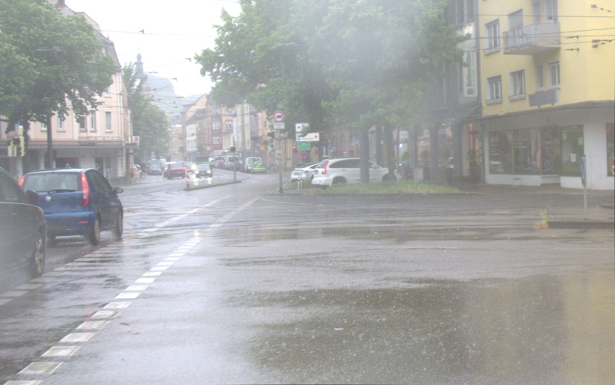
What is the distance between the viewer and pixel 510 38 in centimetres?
5344

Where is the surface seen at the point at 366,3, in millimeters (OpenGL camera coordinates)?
(2610, 7787, -46488)

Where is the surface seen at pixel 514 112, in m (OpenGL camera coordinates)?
(10.17, 3.69, -53.28)

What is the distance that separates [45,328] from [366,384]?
159 inches

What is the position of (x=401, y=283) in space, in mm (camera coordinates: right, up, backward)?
(1226, -1200, -13964)

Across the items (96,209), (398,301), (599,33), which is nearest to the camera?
(398,301)

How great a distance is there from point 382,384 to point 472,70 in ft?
166

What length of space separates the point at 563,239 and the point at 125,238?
8.82 metres

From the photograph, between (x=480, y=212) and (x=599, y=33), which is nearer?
(x=480, y=212)

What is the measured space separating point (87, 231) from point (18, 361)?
11259 millimetres

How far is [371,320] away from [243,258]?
6811mm

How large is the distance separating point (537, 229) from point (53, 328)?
586 inches

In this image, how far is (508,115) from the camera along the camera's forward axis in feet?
176

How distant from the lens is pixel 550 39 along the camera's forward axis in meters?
45.6

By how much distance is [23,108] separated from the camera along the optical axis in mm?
73412

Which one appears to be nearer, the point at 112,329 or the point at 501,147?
the point at 112,329

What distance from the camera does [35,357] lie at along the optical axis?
8820 millimetres

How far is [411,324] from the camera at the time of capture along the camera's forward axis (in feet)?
34.3

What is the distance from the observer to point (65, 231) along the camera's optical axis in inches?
781

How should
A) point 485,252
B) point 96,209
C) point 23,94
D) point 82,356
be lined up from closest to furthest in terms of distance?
point 82,356 → point 485,252 → point 96,209 → point 23,94

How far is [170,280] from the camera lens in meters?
14.5

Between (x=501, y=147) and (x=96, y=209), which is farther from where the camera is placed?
(x=501, y=147)

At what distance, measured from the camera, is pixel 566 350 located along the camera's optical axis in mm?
9056
